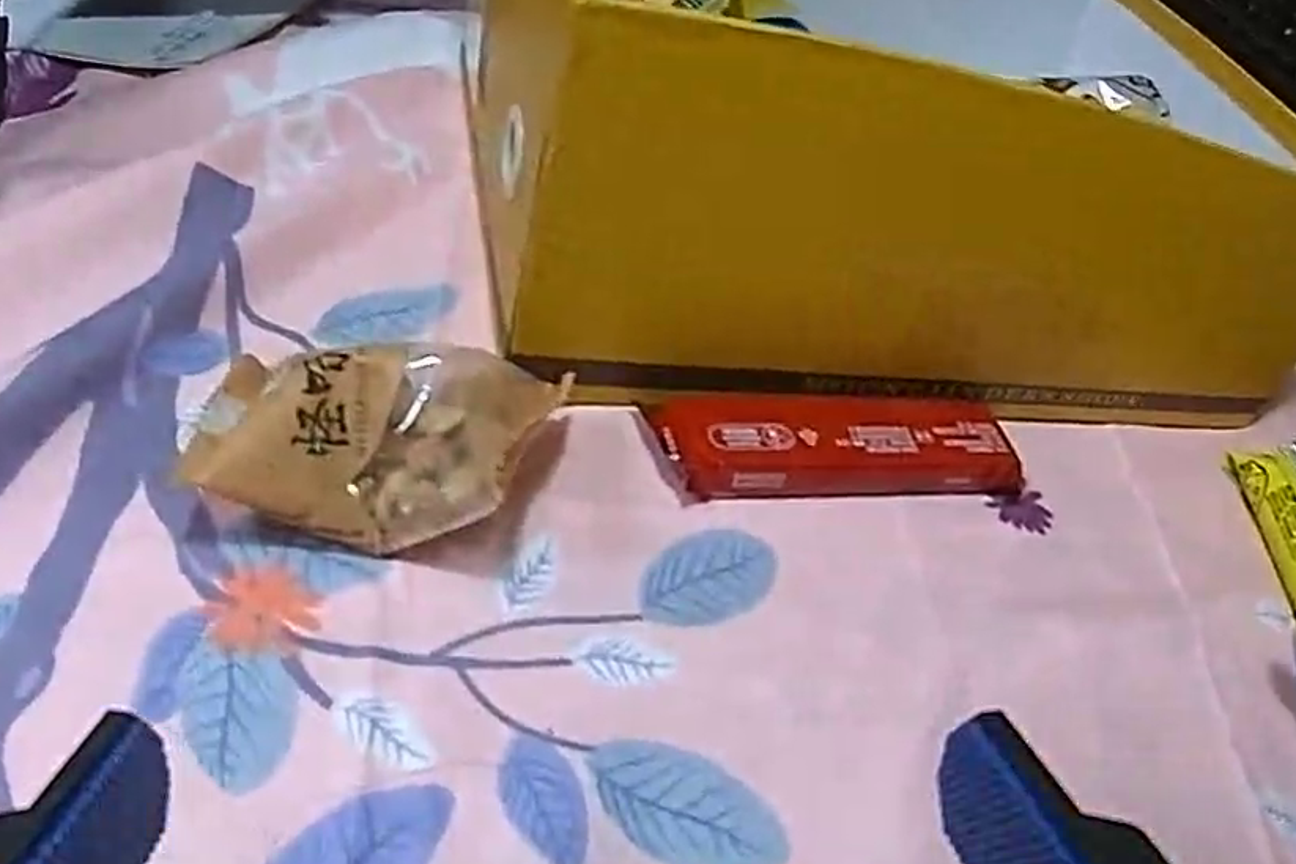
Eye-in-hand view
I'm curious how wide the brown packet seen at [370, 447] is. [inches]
1.9 in
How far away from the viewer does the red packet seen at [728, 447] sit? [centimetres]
25.8 cm
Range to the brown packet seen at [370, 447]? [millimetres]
219 mm
